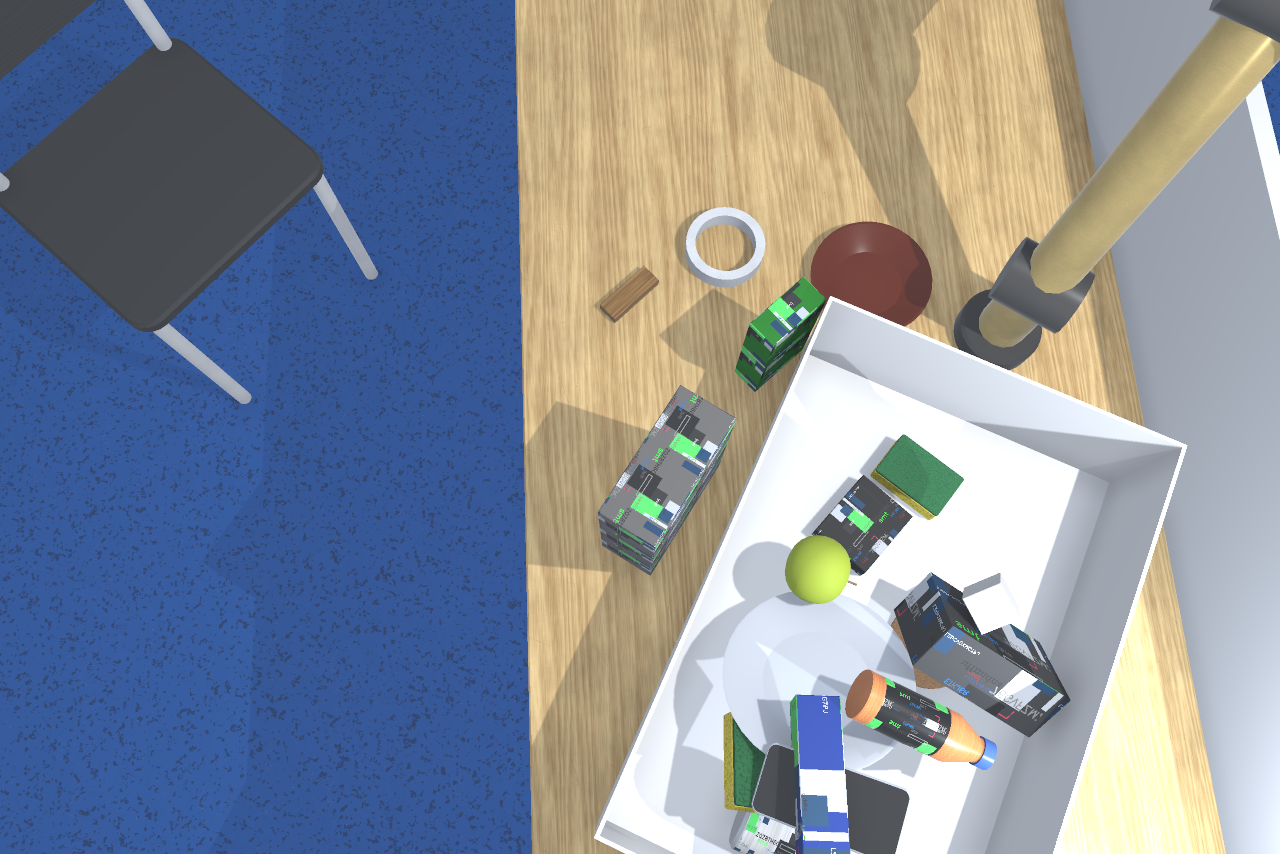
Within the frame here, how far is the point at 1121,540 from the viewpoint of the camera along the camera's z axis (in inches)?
43.97

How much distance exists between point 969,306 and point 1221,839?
2.151ft

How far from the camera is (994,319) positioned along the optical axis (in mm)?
1199

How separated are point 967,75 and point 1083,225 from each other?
1.526 feet

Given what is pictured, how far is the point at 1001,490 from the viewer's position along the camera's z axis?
4.011 feet

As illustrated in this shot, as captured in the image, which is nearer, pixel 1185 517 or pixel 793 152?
pixel 1185 517

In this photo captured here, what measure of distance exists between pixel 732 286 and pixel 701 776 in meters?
0.587

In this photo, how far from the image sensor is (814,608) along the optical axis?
1.128 m

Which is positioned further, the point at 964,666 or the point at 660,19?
the point at 660,19

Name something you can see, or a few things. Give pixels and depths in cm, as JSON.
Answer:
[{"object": "bottle", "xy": [916, 721], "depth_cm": 99.8}, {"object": "sponge", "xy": [917, 477], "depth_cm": 119.1}]

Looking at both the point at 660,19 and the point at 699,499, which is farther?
the point at 660,19

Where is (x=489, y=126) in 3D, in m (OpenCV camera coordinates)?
(-0.347, -0.693, 2.366)

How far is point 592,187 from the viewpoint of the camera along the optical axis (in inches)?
52.25

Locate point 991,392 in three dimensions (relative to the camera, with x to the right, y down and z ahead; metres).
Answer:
(0.392, -0.038, 1.143)

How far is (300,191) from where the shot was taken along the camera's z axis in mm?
1813

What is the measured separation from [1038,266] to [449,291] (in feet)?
4.748

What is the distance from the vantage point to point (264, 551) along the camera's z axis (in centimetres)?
209.4

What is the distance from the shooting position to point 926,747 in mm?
1006
